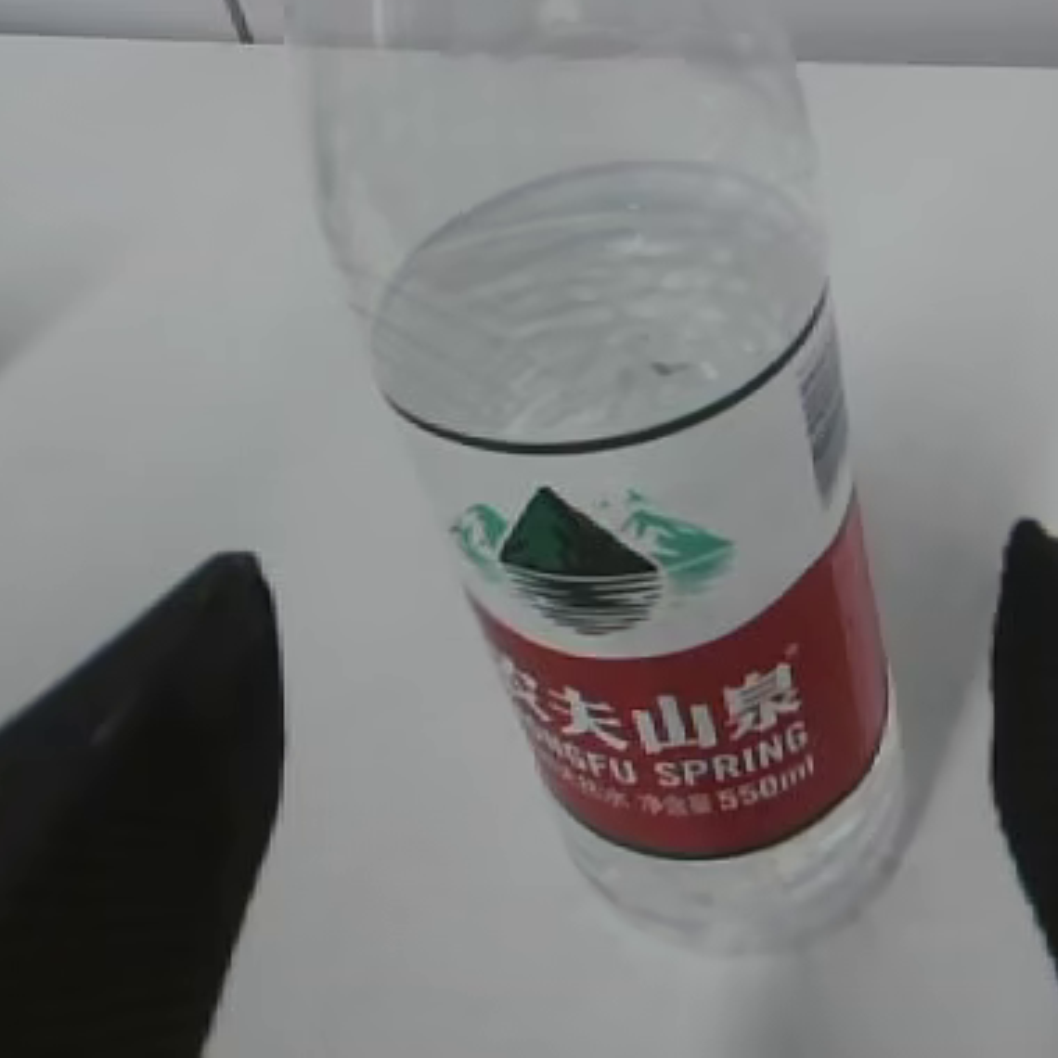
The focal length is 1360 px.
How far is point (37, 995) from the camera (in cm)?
7.4
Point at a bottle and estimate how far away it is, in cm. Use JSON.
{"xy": [675, 716], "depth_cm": 19.3}
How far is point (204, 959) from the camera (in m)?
0.096
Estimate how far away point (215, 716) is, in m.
0.102
